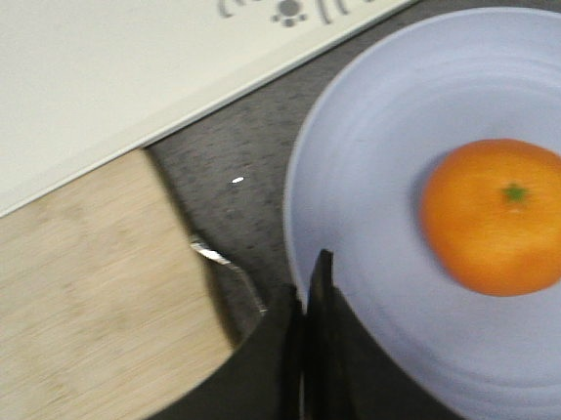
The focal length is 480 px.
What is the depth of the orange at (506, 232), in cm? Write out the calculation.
Actual size ≈ 6.9 cm
Endpoints: (506, 140), (506, 296)
Apparent size = 296 - 140 = 156 px
Depth = focal length · actual size / apparent size = 480 · 6.9 / 156 = 21.2 cm
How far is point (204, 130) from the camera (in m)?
0.285
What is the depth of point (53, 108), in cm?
29.3
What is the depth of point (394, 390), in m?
0.075
